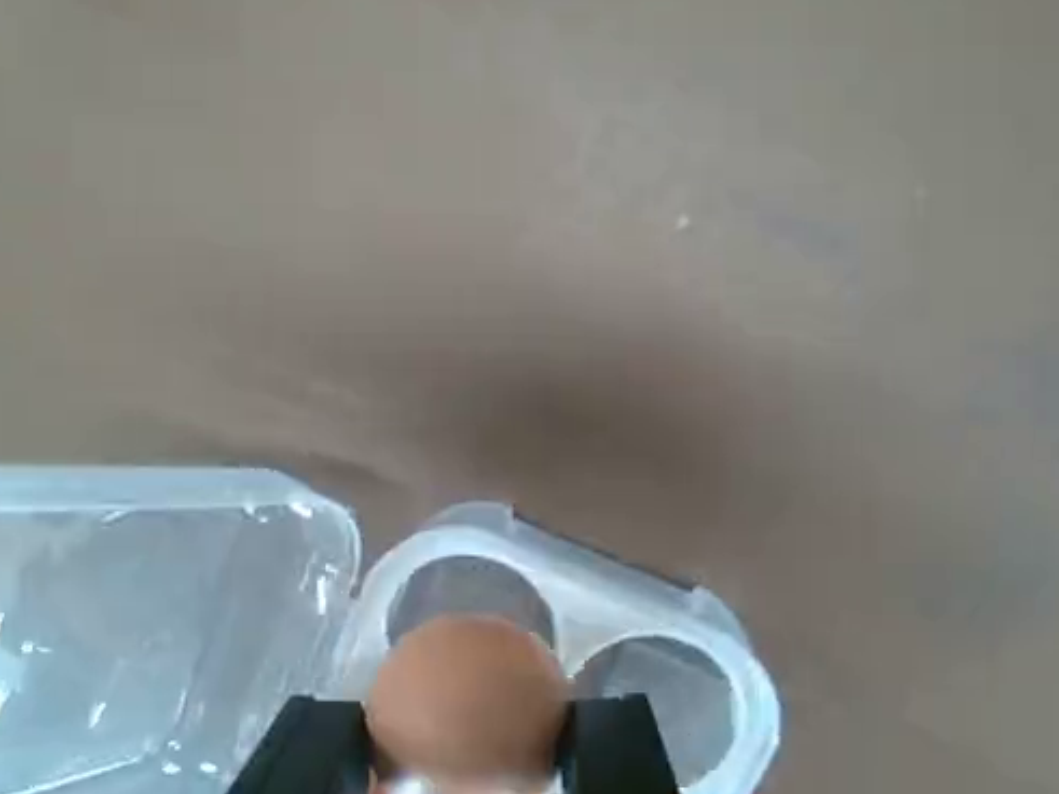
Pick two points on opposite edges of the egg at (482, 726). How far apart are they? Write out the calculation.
Actual size ≈ 3.0 cm
Endpoints: (365, 701), (555, 742)
Size in the image = sqrt((555 - 365)^2 + (742 - 701)^2) = 194 px
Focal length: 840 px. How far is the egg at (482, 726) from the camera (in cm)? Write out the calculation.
Depth = focal length * actual size / size in the image = 840 * 3.0 / 194 = 13.0 cm
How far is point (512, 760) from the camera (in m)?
0.126
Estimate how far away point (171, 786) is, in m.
0.200
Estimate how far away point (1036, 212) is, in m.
0.194
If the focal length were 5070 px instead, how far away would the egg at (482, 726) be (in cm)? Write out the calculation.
Depth = focal length * actual size / size in the image = 5070 * 3.0 / 194 = 78.4 cm
